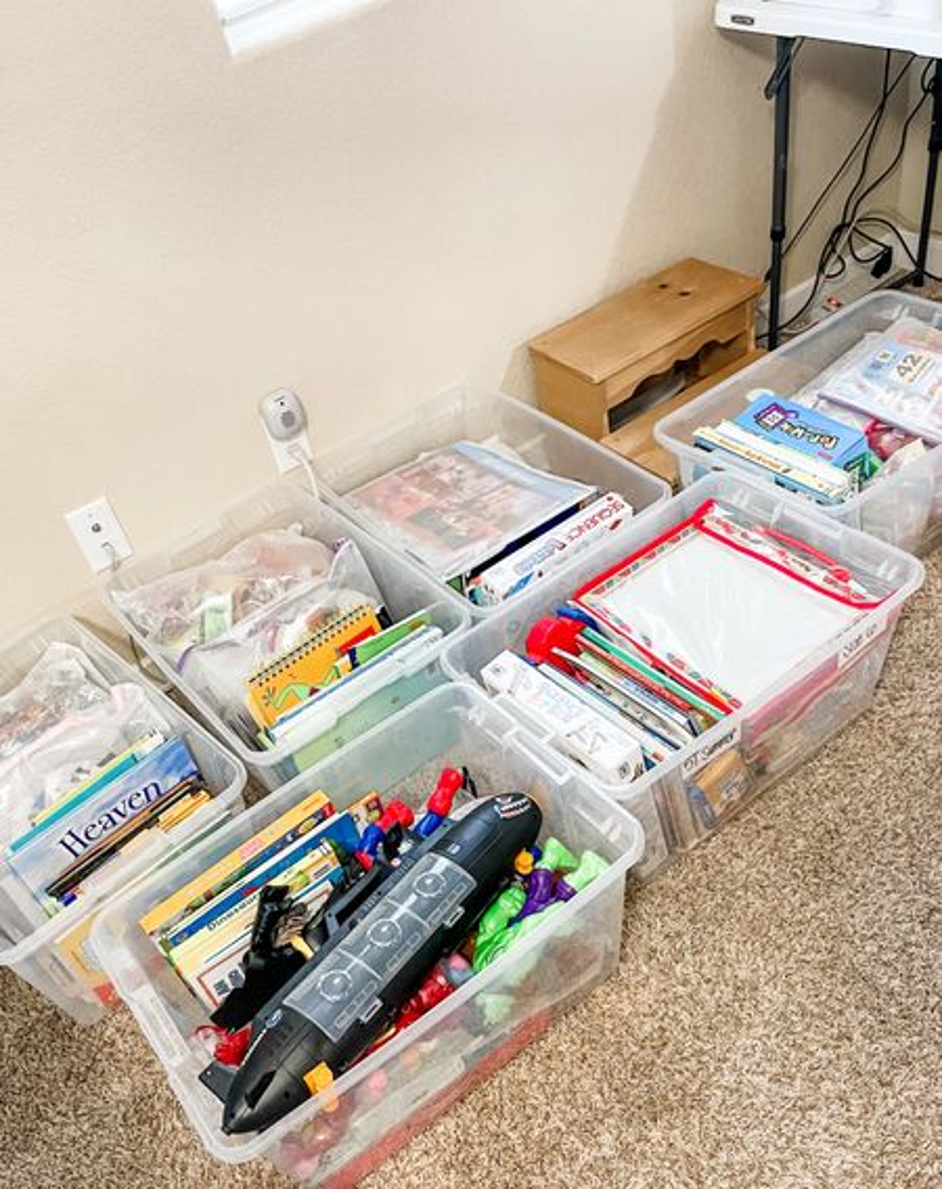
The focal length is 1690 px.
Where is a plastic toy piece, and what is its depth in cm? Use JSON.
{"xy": [377, 961], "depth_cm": 170.4}
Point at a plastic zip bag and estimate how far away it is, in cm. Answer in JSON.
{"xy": [225, 589], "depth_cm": 216.2}
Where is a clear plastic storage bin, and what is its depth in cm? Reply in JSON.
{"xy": [769, 712], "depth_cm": 190.7}
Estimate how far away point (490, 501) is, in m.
2.221
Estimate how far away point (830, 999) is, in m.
1.809
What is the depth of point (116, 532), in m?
2.151
